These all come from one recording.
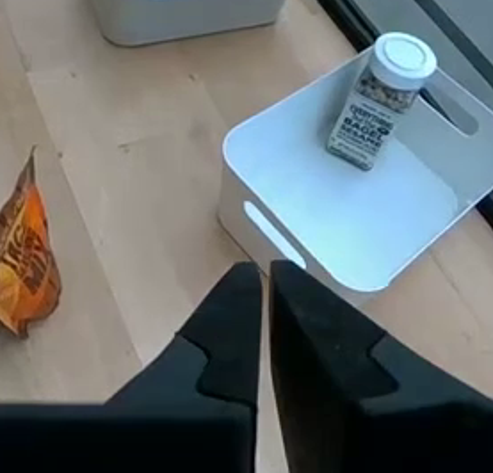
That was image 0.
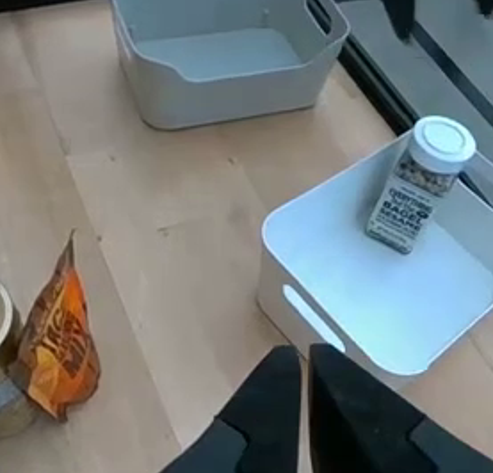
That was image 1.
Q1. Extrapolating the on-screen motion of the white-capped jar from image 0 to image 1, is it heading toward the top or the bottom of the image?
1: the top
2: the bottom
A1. 2: the bottom

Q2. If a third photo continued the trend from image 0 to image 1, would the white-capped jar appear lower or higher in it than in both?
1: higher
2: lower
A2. 2: lower

